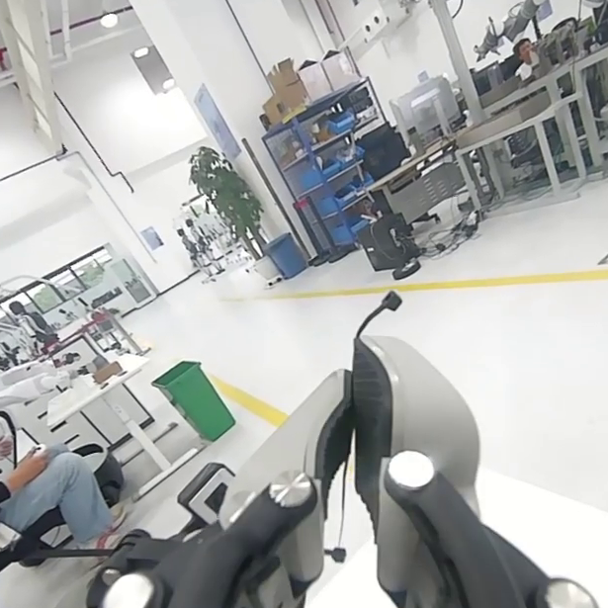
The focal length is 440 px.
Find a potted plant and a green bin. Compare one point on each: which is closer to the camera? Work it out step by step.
Potted plant: pixel (217, 180), depth ~ 536.0 cm
Green bin: pixel (186, 383), depth ~ 250.8 cm
Comparison: 250.8 < 536.0
Answer: green bin
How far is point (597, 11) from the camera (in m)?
3.068
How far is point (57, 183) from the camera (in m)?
6.424
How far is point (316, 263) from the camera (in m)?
5.607
